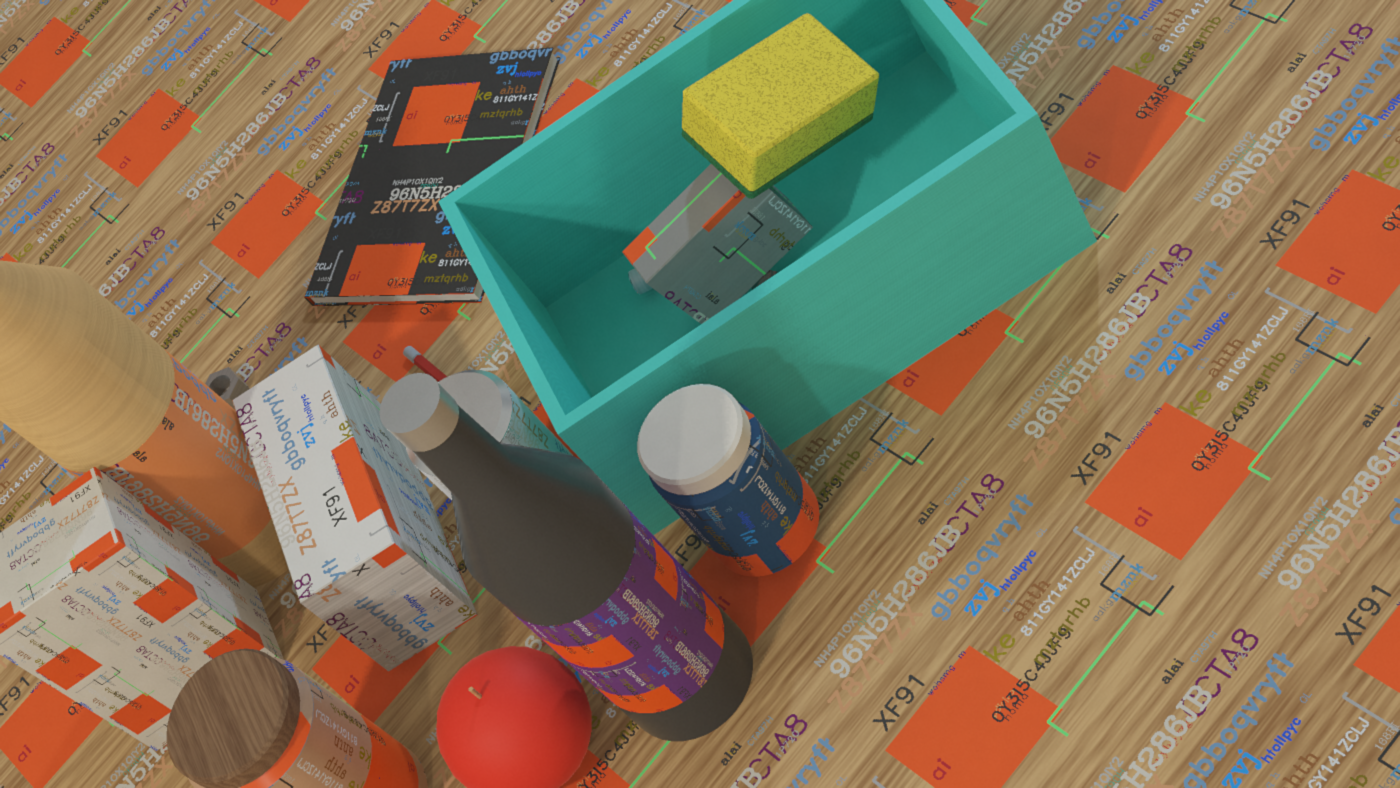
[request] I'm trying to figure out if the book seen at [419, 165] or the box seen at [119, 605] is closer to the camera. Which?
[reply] box
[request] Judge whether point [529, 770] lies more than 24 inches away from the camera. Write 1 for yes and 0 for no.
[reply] 1
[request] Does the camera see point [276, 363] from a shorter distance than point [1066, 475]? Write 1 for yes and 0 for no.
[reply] 0
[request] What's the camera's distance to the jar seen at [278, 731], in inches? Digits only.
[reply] 42.6
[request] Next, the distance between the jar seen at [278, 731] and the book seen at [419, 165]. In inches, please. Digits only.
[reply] 19.2
